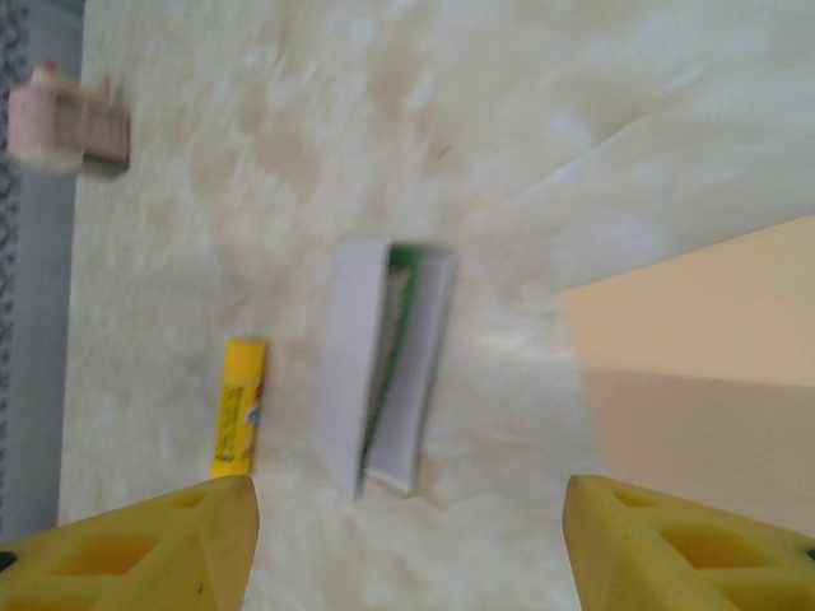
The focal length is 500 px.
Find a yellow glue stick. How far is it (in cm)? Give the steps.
Position in the image: (238, 407)
Endpoints: (219, 406), (259, 411)
Span in pixels = √((259 - 219)² + (411 - 406)²) = 40 px
True span ≈ 2.6 cm
Depth = focal length · true span / span in pixels = 500 · 2.6 / 40 = 32.5 cm
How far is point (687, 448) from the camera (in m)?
0.184
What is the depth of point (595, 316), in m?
0.207
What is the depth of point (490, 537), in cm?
23.3
